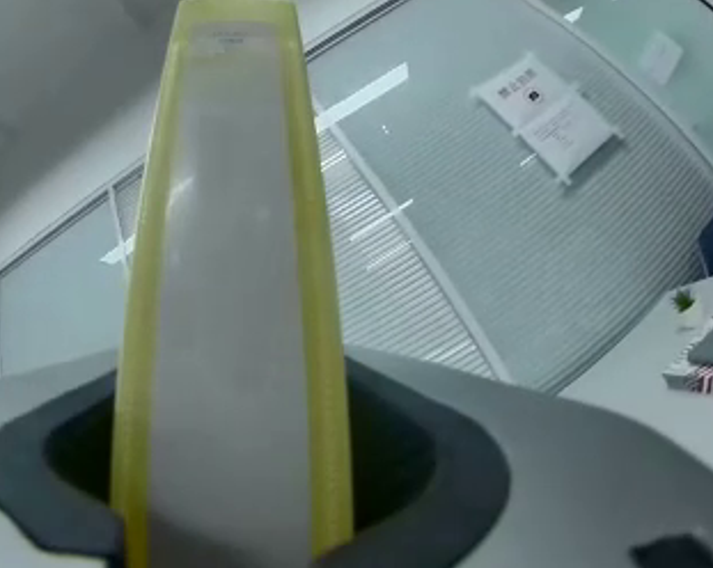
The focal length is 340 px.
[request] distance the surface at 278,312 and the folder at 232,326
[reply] It's about 1.1 cm.
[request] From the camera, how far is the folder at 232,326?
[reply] 7.5 cm or so.
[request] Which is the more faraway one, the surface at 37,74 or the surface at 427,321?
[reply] The surface at 37,74, it's more distant.
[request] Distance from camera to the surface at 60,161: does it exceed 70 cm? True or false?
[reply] True.
